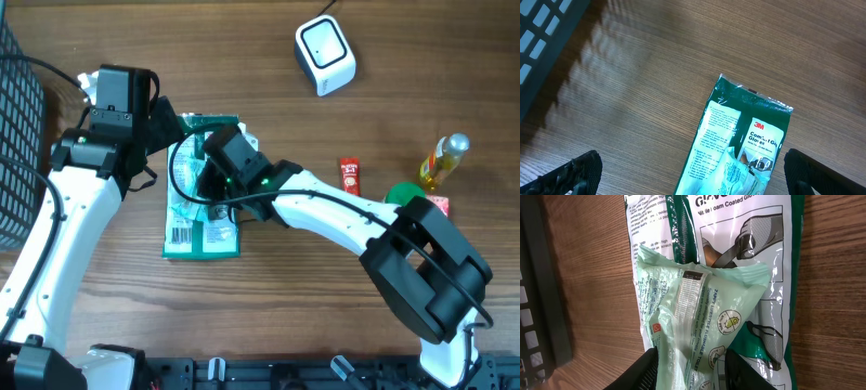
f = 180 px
1. how far sideways is the pale green pouch at (x=698, y=325) from the tool tip
Use a full sentence.
I need to move sideways to line up with the pale green pouch at (x=698, y=325), and the move is 0.4 centimeters to the right.
2. How much do I need to move up or down, in my own frame, to center the gripper on the pale green pouch at (x=698, y=325)? Use a full sentence.
From the hand camera's perspective, the pale green pouch at (x=698, y=325) is offset from the gripper centerline by 1.9 centimeters up.
